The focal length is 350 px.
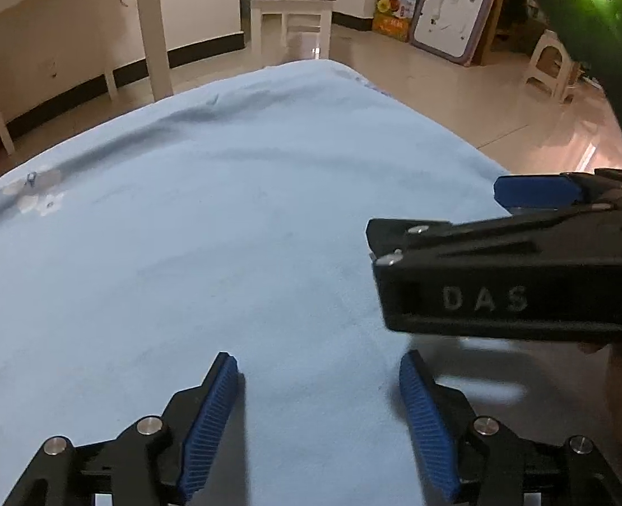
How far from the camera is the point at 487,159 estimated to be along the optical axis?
20.5 cm

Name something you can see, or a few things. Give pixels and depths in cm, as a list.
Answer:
- light blue cloth (182, 260): 15.1 cm

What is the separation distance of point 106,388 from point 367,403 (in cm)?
10.0

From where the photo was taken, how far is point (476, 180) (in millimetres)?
194

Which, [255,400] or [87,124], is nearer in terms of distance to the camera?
[255,400]

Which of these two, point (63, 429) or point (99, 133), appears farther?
point (99, 133)

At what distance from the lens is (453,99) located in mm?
1508

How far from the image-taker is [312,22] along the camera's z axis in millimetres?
1983

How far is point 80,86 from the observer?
4.255ft

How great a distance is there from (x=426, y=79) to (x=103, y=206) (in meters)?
1.89

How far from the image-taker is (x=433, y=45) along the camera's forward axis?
1.96m

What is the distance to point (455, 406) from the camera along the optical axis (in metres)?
0.08

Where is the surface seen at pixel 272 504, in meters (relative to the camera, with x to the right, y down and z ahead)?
(-0.013, 0.079, 0.088)

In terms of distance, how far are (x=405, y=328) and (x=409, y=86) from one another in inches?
68.92

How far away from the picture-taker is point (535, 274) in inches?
2.33

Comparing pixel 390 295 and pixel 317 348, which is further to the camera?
pixel 317 348

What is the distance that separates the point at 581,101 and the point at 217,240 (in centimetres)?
324.2

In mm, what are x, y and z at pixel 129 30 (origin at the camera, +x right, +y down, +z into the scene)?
(-905, -1119, 1280)
